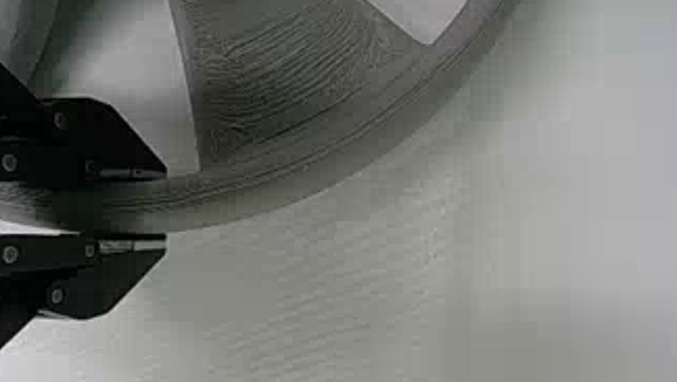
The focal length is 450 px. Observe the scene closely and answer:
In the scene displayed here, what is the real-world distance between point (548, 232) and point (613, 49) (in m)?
0.085

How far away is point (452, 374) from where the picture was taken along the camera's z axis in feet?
0.574

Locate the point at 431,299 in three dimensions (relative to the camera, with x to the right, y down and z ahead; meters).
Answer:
(0.037, 0.044, 0.179)

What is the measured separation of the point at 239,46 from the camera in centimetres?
18.2

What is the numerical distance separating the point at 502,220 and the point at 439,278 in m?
0.035

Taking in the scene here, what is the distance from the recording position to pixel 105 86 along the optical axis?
18.7 centimetres

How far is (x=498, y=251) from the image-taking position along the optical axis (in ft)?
0.595

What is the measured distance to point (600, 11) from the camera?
19.5cm

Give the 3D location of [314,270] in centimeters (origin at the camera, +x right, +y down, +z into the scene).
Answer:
(-1.0, 3.2, 18.3)

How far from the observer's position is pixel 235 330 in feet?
0.590

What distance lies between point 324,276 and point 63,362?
0.362 feet

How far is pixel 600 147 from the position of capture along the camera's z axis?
0.187 meters

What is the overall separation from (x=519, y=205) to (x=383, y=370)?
0.087 m

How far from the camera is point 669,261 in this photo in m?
0.180

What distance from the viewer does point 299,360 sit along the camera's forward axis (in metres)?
0.178

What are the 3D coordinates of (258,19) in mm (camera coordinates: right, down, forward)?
(-32, -68, 183)

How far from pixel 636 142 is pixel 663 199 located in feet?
0.085

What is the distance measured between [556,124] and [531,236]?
0.161 feet
